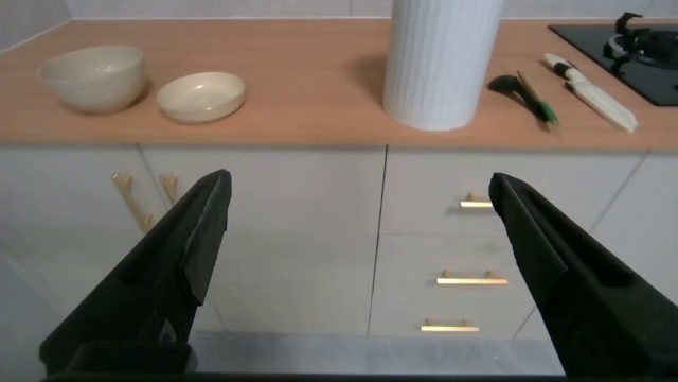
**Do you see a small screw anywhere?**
no

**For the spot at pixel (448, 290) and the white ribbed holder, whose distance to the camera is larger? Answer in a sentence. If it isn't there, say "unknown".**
The spot at pixel (448, 290) is the more distant one.

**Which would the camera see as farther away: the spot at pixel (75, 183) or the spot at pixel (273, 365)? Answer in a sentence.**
The spot at pixel (273, 365), it's more distant.

